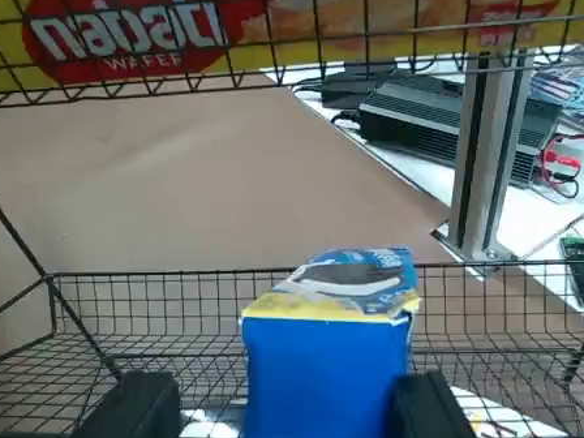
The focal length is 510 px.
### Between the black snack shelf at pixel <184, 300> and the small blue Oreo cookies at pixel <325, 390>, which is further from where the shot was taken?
black snack shelf

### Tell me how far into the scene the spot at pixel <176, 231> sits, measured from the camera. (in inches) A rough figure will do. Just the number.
25

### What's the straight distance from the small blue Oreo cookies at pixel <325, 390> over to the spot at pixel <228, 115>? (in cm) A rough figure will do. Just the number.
72

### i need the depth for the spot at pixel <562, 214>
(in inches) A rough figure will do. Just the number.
23

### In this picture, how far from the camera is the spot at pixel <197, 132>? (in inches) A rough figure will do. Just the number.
31

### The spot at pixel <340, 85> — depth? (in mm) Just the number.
826

